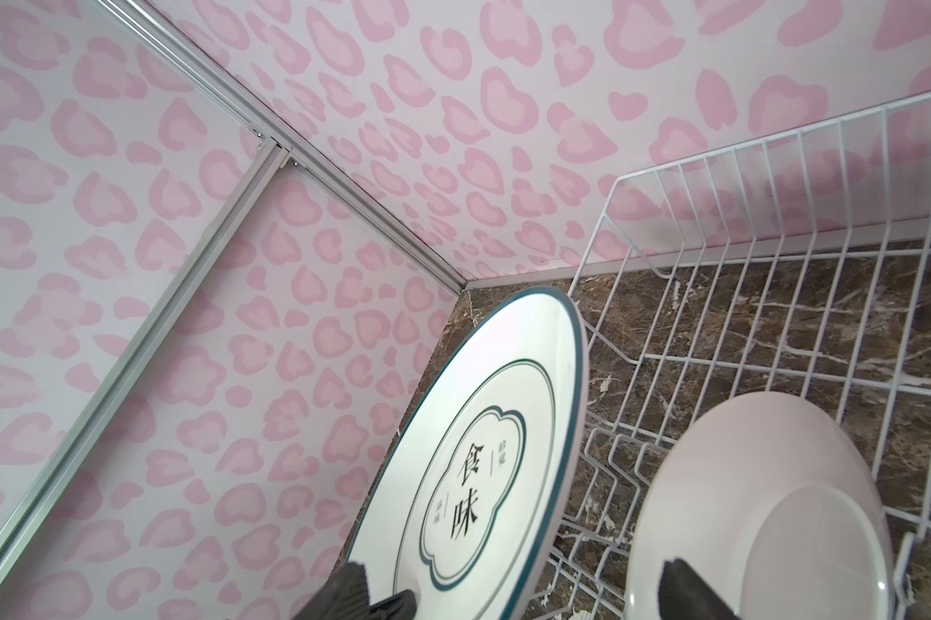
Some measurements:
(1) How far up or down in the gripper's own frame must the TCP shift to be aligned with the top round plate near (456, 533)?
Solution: Down: 6.6cm
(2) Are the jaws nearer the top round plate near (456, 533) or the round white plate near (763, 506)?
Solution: The top round plate
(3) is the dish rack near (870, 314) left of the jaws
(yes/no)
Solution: No
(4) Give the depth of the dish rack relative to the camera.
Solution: 33.3cm
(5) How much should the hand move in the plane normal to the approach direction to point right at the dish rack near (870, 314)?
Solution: Right: 30.0cm, down: 3.1cm
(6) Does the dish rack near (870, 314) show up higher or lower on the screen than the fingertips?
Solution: Higher
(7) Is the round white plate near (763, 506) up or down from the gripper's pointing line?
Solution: Down
